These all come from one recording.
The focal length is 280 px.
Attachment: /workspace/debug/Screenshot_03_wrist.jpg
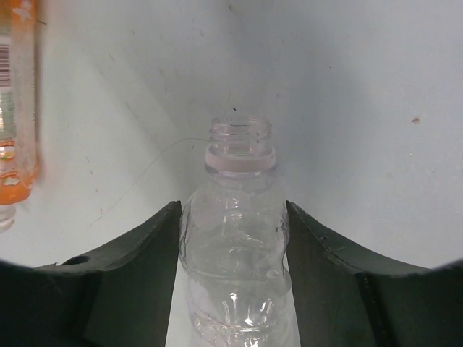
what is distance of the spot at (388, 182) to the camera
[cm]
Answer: 14.2 centimeters.
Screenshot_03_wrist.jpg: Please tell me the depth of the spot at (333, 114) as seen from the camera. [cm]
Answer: 14.2 centimeters.
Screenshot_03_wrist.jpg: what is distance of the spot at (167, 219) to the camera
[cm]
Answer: 11.4 centimeters.
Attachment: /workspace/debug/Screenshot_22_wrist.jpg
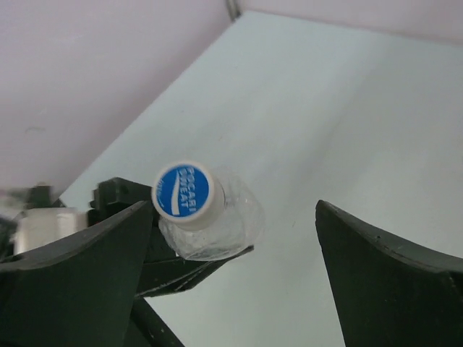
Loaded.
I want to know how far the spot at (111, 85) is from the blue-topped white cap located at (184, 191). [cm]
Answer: 64.5 centimeters.
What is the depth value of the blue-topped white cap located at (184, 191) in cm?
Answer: 13.3 centimeters.
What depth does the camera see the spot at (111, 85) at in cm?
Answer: 67.3 centimeters.
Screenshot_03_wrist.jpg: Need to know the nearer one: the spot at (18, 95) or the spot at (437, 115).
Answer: The spot at (437, 115).
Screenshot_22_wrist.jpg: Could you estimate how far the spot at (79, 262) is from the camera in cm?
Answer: 8.2 centimeters.
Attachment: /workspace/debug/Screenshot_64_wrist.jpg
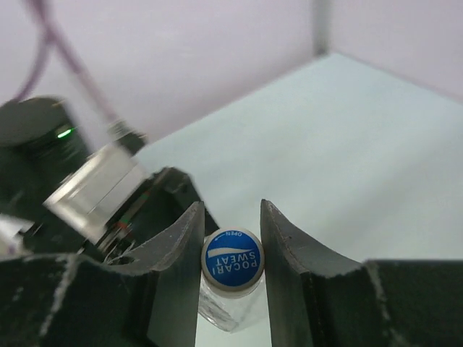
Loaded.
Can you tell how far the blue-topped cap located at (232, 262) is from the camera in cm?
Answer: 11.4 centimeters.
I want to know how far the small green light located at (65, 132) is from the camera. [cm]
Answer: 21.3 centimeters.
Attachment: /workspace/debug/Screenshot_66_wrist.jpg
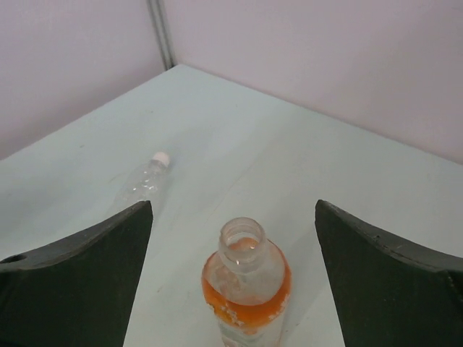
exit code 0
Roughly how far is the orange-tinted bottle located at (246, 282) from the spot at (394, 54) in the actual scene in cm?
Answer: 44.4 centimeters.
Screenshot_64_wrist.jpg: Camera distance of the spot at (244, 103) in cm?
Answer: 74.3 centimeters.
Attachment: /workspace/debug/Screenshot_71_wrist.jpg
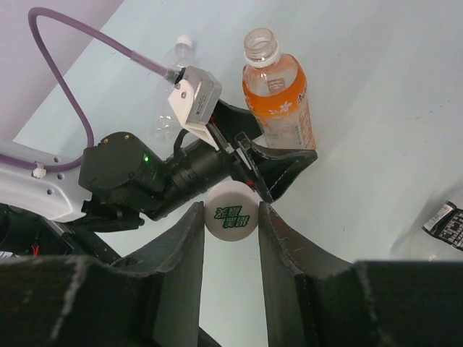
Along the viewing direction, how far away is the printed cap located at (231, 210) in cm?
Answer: 14.4 centimeters.
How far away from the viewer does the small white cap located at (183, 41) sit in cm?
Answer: 53.4 centimeters.
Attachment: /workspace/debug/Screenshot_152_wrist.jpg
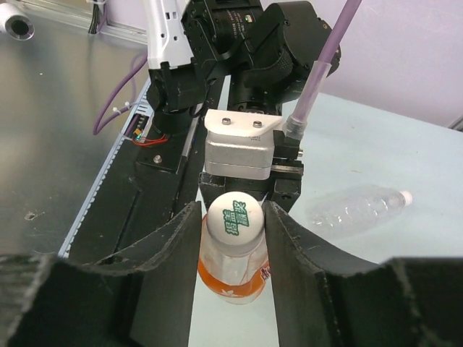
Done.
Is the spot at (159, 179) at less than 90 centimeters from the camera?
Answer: Yes.
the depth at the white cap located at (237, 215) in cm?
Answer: 14.4 centimeters.
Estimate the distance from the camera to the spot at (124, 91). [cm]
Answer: 58.0 centimeters.
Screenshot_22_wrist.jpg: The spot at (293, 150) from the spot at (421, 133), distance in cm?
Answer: 20.9 centimeters.
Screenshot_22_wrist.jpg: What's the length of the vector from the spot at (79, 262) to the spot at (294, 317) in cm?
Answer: 36.2 centimeters.
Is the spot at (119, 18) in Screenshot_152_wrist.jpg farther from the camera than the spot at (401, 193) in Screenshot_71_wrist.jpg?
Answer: Yes.
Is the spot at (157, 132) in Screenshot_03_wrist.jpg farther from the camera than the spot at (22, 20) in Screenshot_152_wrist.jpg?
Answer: No.
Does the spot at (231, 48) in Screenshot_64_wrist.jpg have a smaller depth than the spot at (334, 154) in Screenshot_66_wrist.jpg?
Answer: No.
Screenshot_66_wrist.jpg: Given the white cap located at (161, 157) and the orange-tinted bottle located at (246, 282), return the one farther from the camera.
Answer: The white cap.
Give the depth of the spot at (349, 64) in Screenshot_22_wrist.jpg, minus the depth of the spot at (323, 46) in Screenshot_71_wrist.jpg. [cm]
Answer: 10.7 centimeters.
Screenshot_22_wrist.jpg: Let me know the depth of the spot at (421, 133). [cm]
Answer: 46.0 centimeters.
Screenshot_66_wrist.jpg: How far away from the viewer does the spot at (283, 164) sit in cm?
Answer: 50.9 centimeters.
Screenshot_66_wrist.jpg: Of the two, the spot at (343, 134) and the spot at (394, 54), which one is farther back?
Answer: The spot at (343, 134).
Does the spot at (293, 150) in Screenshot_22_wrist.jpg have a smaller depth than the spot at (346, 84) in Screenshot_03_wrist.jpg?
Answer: No.
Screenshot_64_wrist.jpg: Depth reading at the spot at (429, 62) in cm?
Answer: 59.6 centimeters.
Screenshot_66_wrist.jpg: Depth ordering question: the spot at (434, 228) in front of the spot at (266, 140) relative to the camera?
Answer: Yes.
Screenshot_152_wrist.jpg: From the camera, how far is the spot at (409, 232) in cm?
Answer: 53.2 centimeters.
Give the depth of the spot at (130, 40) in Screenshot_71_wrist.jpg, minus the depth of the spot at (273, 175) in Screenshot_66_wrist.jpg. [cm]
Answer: 16.5 centimeters.
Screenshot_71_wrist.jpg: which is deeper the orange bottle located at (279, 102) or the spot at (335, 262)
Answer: The orange bottle located at (279, 102).
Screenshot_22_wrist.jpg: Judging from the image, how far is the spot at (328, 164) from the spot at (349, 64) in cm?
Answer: 24.9 centimeters.
